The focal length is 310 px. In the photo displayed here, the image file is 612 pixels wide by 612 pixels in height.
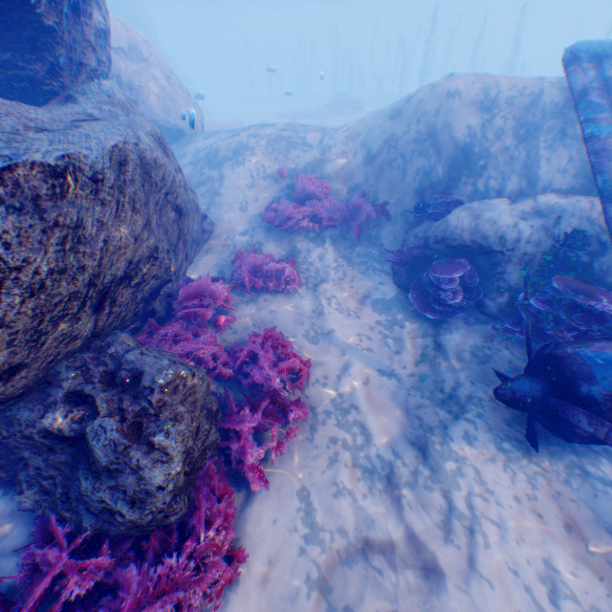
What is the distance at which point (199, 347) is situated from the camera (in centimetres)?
489

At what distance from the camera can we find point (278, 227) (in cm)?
864

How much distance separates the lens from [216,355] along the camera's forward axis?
16.5ft

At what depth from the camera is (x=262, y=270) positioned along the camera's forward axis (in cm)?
703

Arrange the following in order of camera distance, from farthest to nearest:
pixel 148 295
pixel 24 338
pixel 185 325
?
pixel 185 325 → pixel 148 295 → pixel 24 338

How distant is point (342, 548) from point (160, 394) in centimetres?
266

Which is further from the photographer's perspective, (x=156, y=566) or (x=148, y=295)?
(x=148, y=295)

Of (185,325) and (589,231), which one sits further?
(589,231)

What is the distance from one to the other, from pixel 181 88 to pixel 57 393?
16.5 metres

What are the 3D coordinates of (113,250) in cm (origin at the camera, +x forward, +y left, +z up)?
(359, 226, 66)

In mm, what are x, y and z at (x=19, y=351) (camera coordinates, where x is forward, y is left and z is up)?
(2770, 2592, -411)

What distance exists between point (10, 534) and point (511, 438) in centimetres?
637

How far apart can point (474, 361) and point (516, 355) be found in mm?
817

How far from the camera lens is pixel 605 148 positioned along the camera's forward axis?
18.0ft

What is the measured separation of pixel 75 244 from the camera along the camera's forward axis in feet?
10.1

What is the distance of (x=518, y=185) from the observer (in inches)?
315

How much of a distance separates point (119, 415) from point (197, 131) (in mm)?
14999

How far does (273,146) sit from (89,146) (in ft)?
26.6

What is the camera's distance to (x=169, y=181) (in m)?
5.20

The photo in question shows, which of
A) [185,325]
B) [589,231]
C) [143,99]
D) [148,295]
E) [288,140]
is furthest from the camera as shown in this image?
[143,99]

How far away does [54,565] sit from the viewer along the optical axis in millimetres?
2756

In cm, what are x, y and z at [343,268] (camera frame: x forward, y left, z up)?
(794, -98, 98)

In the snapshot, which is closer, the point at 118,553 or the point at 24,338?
the point at 24,338
